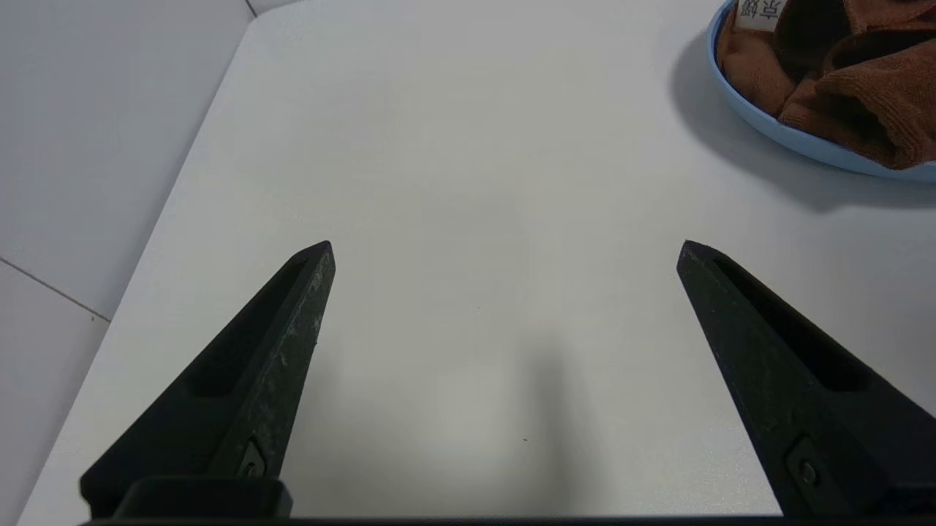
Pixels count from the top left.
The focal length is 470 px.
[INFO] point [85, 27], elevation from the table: 10 cm
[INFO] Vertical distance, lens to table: 19 cm
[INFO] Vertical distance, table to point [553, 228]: 0 cm
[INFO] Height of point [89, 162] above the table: 5 cm
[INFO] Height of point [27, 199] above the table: 7 cm
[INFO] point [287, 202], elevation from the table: 0 cm
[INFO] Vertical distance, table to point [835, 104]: 3 cm
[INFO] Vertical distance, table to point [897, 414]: 11 cm
